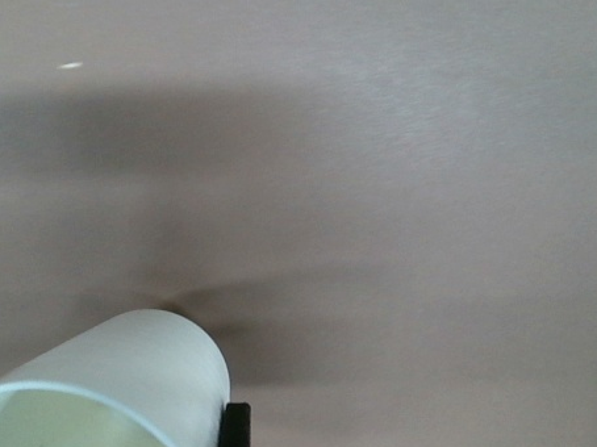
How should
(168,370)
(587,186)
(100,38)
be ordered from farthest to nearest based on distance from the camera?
(587,186)
(100,38)
(168,370)

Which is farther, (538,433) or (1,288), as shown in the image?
(538,433)

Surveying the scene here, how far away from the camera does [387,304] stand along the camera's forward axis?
0.202 m

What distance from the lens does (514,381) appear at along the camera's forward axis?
0.212m

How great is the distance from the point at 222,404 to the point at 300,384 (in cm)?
5.3

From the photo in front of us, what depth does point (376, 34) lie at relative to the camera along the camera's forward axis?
0.597 ft

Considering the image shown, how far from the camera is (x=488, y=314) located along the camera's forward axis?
205 mm

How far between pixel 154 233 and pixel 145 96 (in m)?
0.050

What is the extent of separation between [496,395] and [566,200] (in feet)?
0.270

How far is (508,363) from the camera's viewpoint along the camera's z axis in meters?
0.210

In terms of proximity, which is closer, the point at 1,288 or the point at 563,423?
the point at 1,288

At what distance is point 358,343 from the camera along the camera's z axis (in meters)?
0.204

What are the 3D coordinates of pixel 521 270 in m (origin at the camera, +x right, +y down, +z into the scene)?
(0.085, 0.018, 0.202)

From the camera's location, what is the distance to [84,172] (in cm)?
18.4

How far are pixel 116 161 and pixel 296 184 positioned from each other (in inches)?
2.65

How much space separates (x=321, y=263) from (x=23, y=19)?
0.456 ft

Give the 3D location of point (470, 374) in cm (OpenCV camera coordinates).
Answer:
(6.9, 6.1, 21.0)

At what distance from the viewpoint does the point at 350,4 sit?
7.07 inches

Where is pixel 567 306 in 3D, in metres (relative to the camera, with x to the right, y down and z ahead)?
(0.105, 0.033, 0.206)

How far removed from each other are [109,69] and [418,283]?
0.459 feet

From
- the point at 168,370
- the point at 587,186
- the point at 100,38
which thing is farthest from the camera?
the point at 587,186

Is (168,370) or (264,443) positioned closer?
(168,370)

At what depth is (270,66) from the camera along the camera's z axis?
0.182 meters
